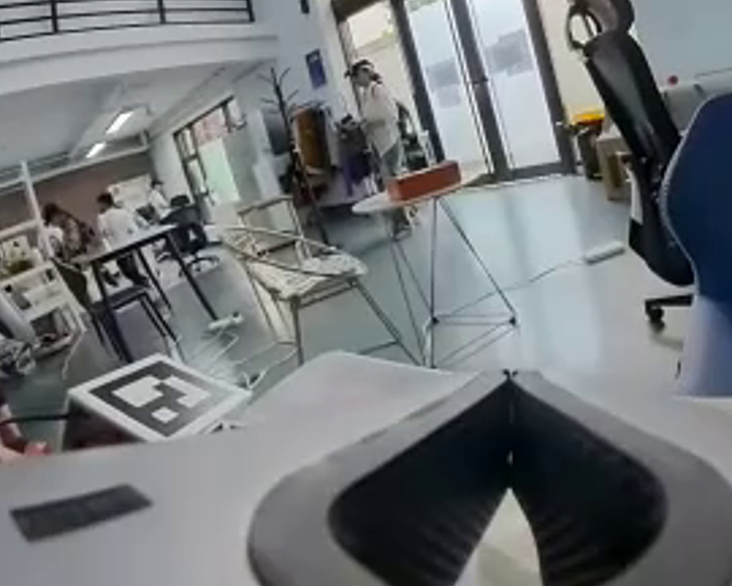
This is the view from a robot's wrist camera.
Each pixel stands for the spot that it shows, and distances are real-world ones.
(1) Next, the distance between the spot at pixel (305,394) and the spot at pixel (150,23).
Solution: about 5.20 m
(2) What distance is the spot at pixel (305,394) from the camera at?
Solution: about 0.46 m
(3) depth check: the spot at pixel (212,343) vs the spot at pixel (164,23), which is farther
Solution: the spot at pixel (164,23)
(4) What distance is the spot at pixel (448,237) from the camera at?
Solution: about 2.95 m
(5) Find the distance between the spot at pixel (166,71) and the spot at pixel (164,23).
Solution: about 0.57 m
